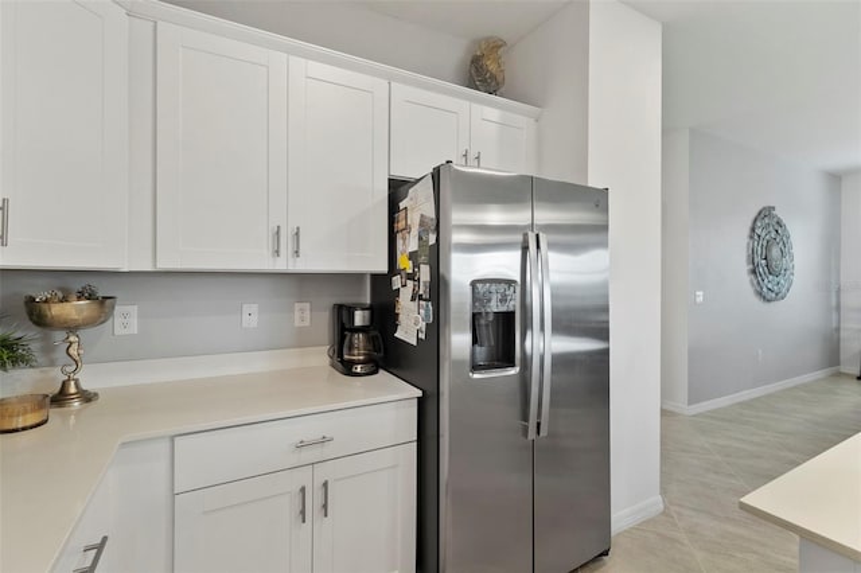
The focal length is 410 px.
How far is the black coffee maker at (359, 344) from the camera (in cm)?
193.8
